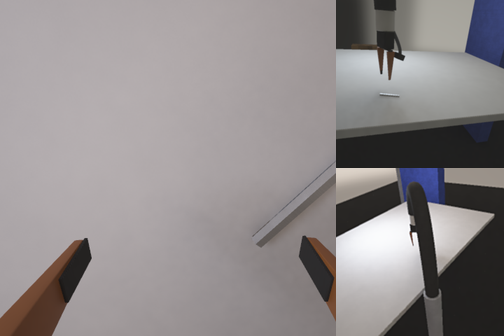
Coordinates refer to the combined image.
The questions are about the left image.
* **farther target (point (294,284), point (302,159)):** Point (294,284)
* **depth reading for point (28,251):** 15.8cm
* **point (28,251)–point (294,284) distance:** 16.9cm
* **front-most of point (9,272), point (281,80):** Point (281,80)
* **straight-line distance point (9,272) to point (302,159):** 18.9cm
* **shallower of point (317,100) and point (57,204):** Point (317,100)
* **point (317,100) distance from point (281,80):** 2.0cm
